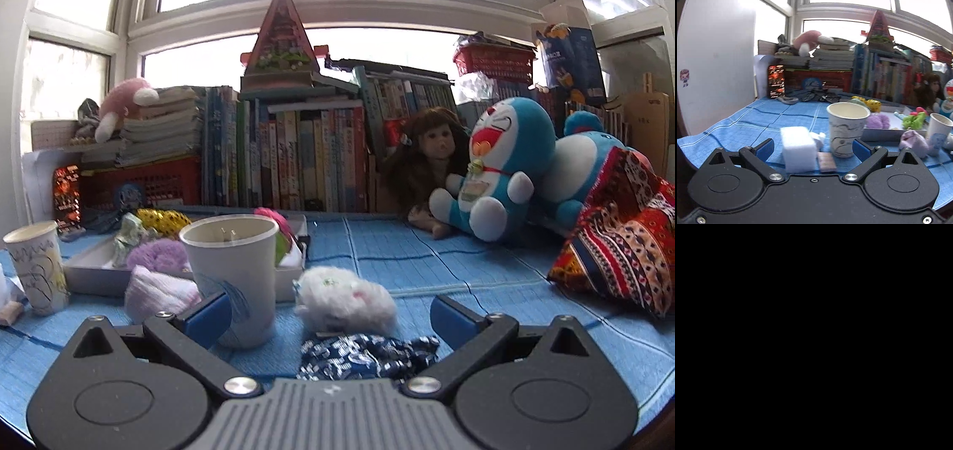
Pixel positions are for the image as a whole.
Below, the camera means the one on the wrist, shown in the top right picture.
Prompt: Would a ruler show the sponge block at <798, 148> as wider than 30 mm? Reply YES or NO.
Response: YES

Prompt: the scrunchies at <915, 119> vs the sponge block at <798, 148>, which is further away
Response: the scrunchies

